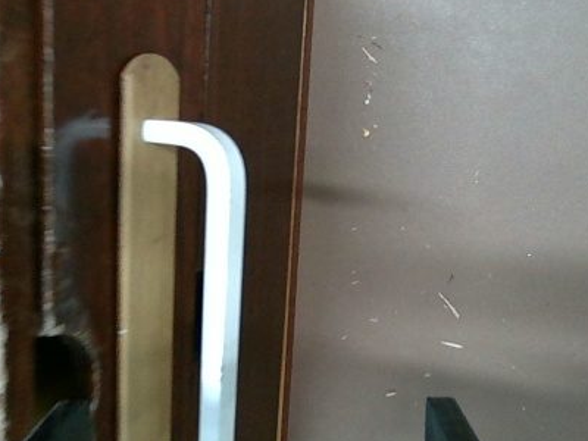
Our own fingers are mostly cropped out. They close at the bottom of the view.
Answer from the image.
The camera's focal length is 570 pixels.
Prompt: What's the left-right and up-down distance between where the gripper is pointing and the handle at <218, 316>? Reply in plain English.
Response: 0.014 m to the left and 0.026 m up in the end effector's frame.

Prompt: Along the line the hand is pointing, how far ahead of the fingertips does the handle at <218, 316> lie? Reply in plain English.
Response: Approximately 0.015 m.

